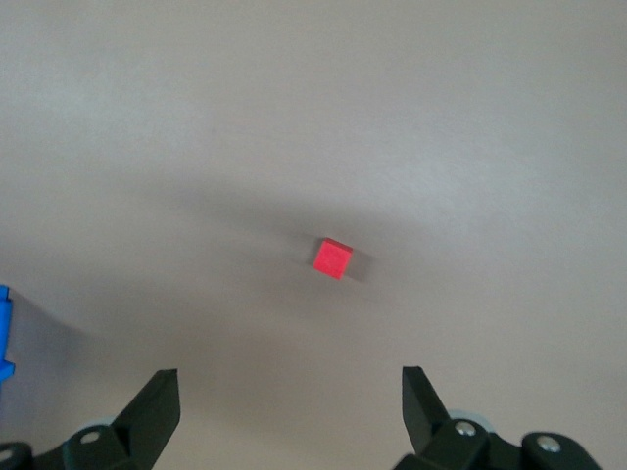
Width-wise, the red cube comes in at 4 cm.
